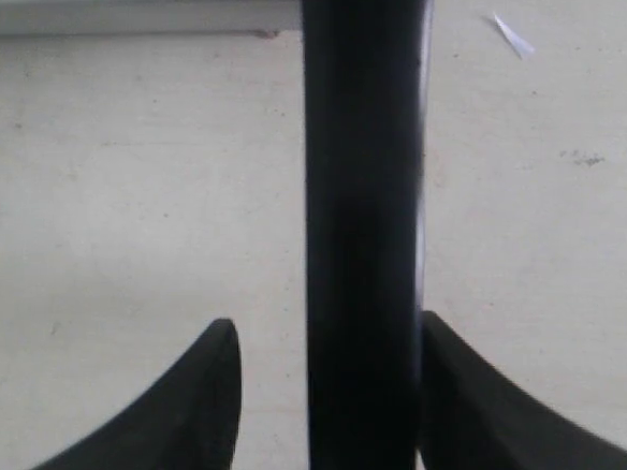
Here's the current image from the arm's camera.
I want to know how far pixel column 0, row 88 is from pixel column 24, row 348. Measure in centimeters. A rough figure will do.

around 8 cm

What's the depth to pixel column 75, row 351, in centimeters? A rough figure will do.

around 17 cm

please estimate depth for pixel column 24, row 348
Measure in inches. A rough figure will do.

around 7 in

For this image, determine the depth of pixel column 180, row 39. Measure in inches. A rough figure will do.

around 6 in

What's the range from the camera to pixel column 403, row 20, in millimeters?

around 75 mm

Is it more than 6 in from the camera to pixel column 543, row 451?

no

